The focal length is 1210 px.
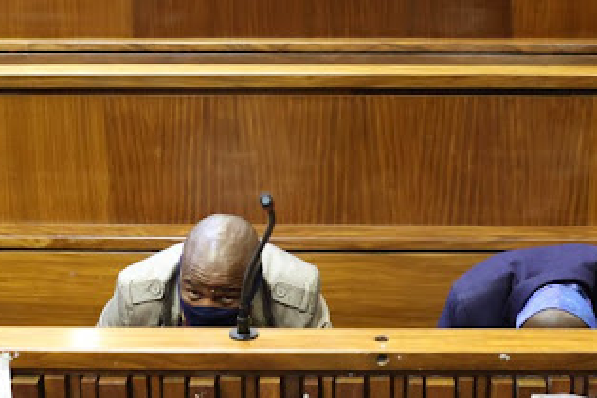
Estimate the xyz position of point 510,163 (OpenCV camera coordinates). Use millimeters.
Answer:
(348, -58, 1978)

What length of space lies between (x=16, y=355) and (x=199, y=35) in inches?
64.0

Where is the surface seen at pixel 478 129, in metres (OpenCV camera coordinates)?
(0.29, -0.11, 1.97)

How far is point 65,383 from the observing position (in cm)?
107

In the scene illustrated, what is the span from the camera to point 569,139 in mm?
1966

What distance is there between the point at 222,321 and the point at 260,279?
0.09m

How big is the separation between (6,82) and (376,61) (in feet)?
2.77

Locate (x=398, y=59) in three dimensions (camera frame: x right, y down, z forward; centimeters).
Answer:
(21, -29, 253)

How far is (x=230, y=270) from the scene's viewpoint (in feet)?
4.79

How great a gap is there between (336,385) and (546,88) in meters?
1.02

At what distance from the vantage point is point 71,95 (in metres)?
1.97

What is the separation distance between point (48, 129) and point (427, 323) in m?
0.70

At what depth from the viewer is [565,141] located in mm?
1966

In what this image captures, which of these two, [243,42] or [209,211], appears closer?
[209,211]

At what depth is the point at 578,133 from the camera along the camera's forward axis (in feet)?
6.44

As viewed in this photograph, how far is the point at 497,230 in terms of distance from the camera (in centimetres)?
198

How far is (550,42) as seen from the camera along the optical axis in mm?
2523

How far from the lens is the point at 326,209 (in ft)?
6.60

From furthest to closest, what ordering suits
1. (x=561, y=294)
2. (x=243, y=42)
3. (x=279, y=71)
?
(x=243, y=42) → (x=279, y=71) → (x=561, y=294)

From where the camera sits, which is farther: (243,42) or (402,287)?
(243,42)

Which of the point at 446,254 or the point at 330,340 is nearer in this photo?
the point at 330,340

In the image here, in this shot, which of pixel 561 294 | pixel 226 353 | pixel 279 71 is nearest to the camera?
pixel 226 353

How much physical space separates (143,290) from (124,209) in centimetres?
43
